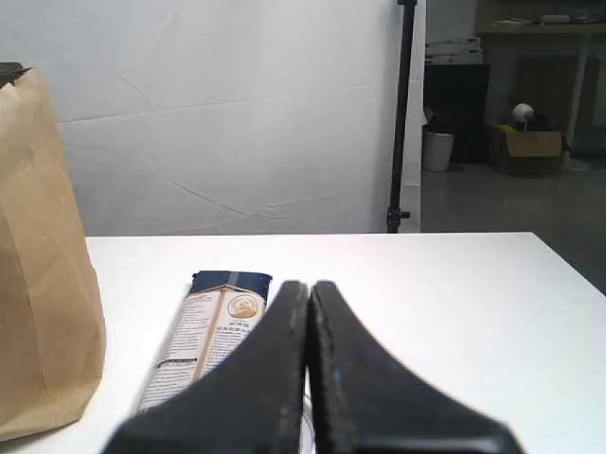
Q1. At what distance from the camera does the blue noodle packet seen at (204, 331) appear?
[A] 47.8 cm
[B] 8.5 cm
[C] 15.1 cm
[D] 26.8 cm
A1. A

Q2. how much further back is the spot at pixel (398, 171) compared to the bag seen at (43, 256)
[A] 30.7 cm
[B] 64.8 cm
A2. B

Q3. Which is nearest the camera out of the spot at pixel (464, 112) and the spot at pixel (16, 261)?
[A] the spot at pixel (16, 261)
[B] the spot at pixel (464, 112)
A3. A

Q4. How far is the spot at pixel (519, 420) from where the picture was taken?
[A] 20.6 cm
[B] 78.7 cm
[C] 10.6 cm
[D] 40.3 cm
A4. D

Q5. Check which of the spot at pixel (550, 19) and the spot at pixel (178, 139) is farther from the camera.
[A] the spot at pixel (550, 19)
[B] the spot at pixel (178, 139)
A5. A

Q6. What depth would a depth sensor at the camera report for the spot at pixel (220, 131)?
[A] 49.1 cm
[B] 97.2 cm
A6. B

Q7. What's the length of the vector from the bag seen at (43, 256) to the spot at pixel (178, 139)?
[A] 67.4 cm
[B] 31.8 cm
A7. A

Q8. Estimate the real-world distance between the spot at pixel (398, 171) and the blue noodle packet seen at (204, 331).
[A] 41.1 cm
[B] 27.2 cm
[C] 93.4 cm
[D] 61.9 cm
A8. D

